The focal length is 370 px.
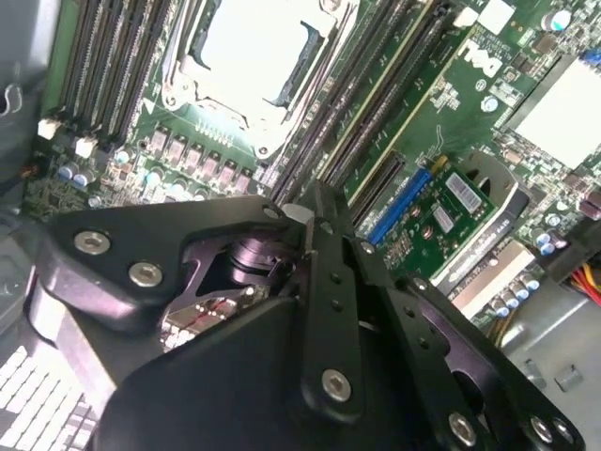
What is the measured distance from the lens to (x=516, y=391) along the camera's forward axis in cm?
9.1

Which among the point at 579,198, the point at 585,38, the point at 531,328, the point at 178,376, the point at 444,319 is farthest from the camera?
the point at 531,328

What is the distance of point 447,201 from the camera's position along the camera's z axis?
7.09 inches

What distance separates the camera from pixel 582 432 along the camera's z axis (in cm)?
19.6

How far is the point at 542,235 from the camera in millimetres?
226

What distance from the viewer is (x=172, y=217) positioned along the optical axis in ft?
0.303

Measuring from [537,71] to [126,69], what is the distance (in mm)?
211

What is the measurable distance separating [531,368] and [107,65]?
30.5cm

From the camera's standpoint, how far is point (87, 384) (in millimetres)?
67

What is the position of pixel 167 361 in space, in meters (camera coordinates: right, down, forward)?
(-0.022, 0.023, 0.062)

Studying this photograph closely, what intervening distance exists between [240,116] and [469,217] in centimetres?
12.4

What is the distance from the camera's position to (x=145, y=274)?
7.3cm

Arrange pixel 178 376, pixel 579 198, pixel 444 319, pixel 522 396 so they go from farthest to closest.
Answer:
pixel 579 198
pixel 444 319
pixel 522 396
pixel 178 376

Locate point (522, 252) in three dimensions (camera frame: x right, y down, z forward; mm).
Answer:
(136, 18, 225)

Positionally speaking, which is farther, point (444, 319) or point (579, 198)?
point (579, 198)

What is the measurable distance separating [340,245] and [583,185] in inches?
7.13

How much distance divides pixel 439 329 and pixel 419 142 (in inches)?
4.96

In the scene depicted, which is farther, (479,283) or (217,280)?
(479,283)

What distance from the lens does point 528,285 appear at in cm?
24.4

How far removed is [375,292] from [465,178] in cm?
9.8

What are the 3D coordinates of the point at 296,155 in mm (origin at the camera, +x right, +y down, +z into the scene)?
(-2, -38, 212)

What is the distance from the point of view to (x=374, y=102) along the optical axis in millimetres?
196

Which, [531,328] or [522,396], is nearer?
[522,396]
